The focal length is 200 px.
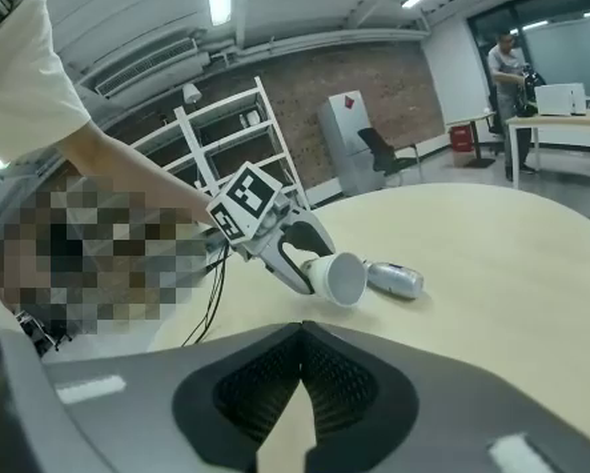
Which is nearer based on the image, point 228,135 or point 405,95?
point 228,135

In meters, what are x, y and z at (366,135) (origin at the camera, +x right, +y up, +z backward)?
(0.839, 1.191, -2.136)

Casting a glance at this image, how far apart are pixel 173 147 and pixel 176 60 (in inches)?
45.07

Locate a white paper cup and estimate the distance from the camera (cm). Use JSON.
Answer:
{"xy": [341, 277], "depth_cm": 27.5}

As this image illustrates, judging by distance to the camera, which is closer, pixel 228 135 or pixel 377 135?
pixel 377 135

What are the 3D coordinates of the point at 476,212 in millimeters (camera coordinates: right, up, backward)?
(399, 50, -351)

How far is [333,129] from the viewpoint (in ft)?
8.317

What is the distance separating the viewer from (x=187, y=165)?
2501 mm

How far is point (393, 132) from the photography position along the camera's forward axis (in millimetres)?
3205

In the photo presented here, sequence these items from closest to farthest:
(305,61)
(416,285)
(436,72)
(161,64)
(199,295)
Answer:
(416,285) → (199,295) → (161,64) → (305,61) → (436,72)

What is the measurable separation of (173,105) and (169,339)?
3.185 m

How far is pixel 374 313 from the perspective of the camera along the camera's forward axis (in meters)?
0.269

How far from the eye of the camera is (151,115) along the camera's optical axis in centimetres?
228.5

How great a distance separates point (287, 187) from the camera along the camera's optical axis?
2.461 m

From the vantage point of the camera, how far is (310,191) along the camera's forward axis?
123.51 inches

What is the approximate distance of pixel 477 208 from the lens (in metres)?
0.358

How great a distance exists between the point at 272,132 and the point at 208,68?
1267 mm

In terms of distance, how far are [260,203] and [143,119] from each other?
11.005 ft
